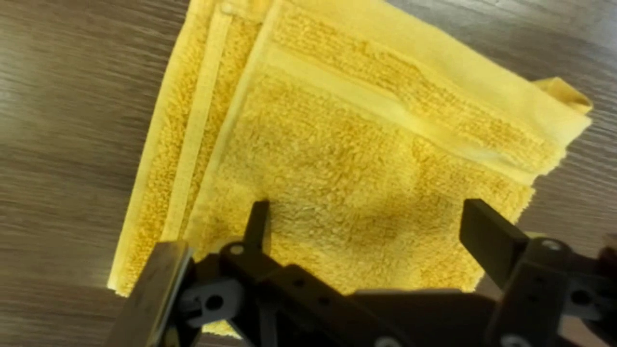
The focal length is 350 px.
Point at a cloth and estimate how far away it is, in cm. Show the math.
Position in the image: (338, 144)
Edge pixels: (143, 148), (567, 148)
Size in the image = 567 - 143 = 424 px
True size: about 19.1 cm
Distance = focal length * true size / size in the image = 350 * 19.1 / 424 = 15.8 cm
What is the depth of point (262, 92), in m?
0.15
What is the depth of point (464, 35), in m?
0.16
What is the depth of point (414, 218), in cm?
16.7
